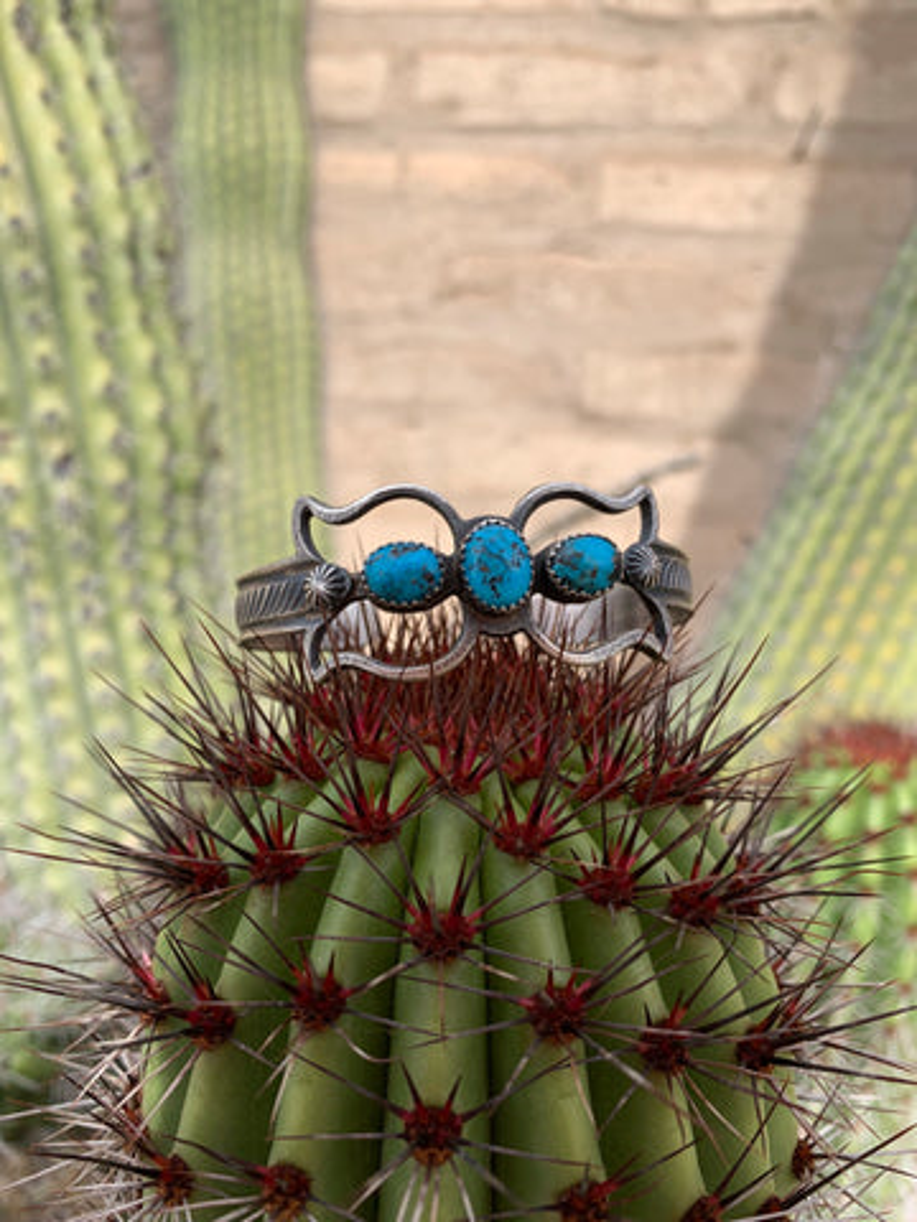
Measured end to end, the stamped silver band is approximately 6.3 centimetres.
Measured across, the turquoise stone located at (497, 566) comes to 1.0 centimetres.
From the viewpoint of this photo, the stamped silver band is 26.1 centimetres away.
